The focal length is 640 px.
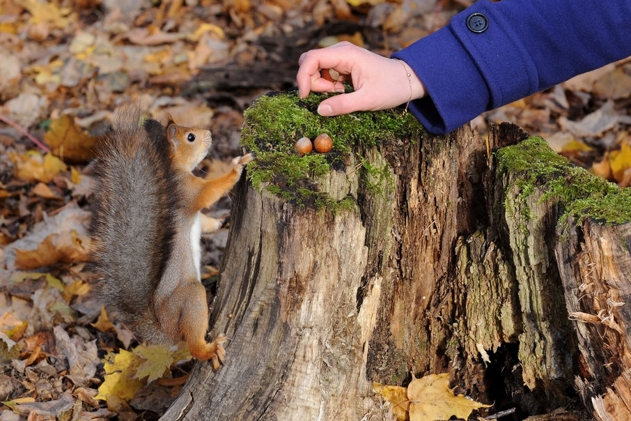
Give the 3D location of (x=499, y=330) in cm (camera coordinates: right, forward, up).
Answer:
(61, 213, -40)

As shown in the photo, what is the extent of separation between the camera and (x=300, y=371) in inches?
72.8

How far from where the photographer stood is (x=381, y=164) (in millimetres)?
2011

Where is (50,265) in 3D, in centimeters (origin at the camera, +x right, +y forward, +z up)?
(-129, 312, -27)

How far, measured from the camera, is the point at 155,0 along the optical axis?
5507mm

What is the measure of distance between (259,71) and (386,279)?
2827mm

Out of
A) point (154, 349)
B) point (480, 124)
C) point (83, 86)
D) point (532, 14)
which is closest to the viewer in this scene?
point (532, 14)

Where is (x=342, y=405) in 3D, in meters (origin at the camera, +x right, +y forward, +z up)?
(0.08, 1.91, -0.58)

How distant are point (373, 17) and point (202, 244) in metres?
2.60

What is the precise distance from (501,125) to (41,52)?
4.08 meters

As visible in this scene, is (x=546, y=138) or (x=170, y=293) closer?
(x=170, y=293)

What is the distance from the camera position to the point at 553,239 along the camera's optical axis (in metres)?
1.90

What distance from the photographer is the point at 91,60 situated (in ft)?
15.9

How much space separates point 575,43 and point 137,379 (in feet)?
6.36

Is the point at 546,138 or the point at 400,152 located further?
the point at 546,138

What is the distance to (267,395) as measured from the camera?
6.07 ft

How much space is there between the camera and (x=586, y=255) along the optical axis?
1.78m

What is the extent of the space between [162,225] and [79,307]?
958 mm

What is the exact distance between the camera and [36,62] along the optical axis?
493 cm

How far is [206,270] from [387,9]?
2878 mm

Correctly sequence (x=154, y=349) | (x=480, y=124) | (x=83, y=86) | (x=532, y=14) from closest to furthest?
(x=532, y=14)
(x=154, y=349)
(x=480, y=124)
(x=83, y=86)

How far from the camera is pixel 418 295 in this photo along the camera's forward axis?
220 centimetres

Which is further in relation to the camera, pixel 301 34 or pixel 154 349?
pixel 301 34
